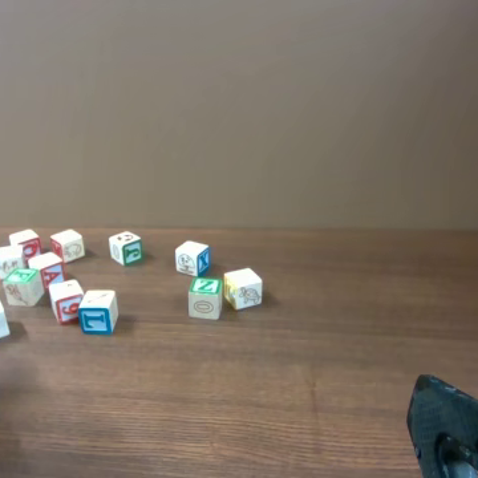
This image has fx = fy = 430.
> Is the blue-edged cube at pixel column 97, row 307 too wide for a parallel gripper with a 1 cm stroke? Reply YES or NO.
YES
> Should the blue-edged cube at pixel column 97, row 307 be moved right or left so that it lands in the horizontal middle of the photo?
right
